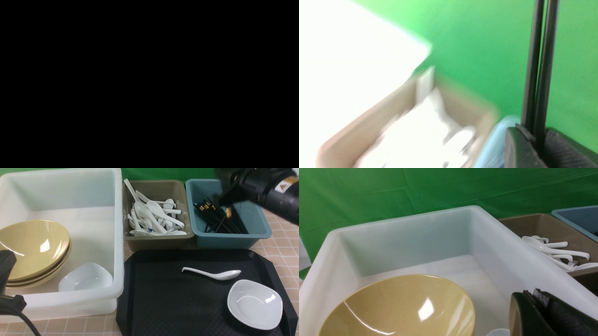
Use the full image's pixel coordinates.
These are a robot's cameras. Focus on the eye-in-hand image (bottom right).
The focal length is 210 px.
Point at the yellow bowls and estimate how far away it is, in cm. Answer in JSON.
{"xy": [404, 305], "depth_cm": 40.5}
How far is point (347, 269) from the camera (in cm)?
53.8
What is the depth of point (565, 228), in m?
0.57
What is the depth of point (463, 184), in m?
0.59
